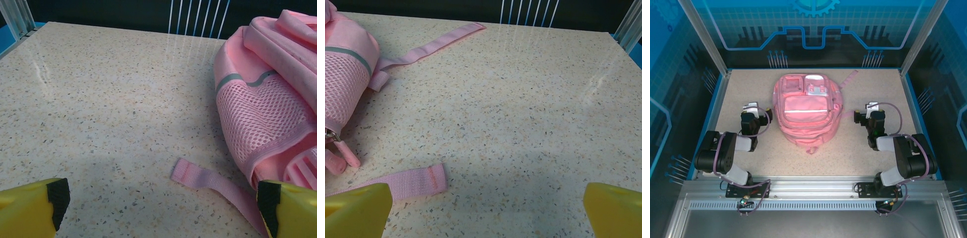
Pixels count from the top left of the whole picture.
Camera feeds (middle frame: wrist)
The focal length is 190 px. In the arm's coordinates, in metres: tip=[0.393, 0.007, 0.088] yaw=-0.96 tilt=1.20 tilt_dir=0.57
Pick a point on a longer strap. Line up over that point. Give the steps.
Longer strap: pixel (431, 45)
Where the gripper would land: (477, 232)
Offset right in the picture ≈ -0.082 m
Offset up in the picture ≈ 0.271 m
Picture right, in the arm's axes = (cos(yaw), sin(yaw)) = (cos(-0.96), sin(-0.96)) = (0.574, -0.819)
Picture up, in the arm's axes = (-sin(yaw), cos(yaw)) = (0.819, 0.574)
Move = offset right · picture right + offset up · picture up = -0.082 · (0.574, -0.819) + 0.271 · (0.819, 0.574) = (0.175, 0.223) m
Target = tip + move = (0.393, 0.007) + (0.175, 0.223) = (0.568, 0.230) m
Length of the move = √(0.175² + 0.223²) = 0.283 m
Lined up to begin with (within 0.02 m)? 0.283 ≥ 0.02, so no
